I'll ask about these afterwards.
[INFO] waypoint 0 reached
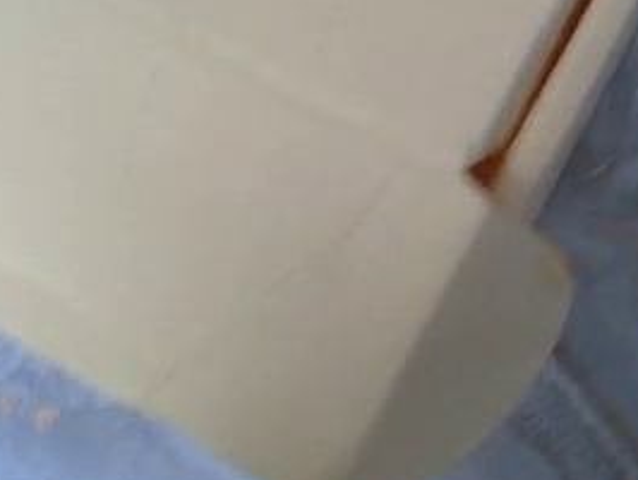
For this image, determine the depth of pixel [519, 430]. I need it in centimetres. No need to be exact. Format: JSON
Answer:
{"result_cm": 15}
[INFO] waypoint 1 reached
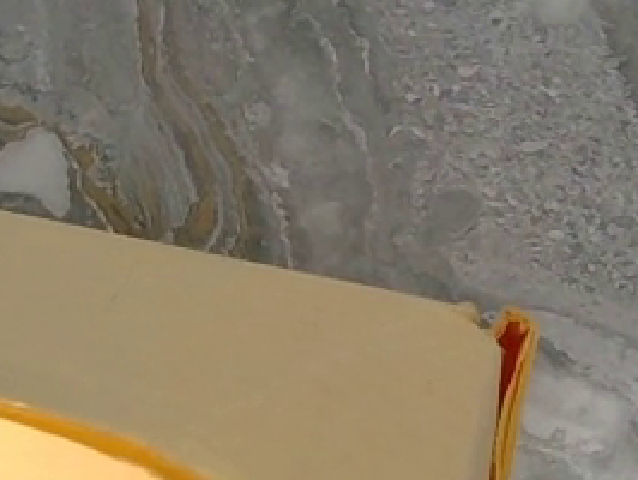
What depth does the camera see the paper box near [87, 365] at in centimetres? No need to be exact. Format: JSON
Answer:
{"result_cm": 10}
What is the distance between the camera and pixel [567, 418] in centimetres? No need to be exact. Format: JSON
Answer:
{"result_cm": 20}
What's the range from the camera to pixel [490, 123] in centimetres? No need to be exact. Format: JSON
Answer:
{"result_cm": 21}
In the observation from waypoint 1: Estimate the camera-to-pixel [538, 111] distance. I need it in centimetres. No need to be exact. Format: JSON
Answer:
{"result_cm": 21}
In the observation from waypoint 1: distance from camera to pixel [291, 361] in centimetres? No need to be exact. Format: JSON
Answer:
{"result_cm": 10}
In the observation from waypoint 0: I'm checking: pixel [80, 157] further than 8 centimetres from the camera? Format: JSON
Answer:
{"result": true}
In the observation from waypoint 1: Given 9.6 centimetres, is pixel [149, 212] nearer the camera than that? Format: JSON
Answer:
{"result": false}
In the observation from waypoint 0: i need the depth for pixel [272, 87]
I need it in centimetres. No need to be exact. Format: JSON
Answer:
{"result_cm": 11}
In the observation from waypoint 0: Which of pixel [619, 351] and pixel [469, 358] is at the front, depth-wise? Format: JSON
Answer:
{"result": "pixel [469, 358]"}
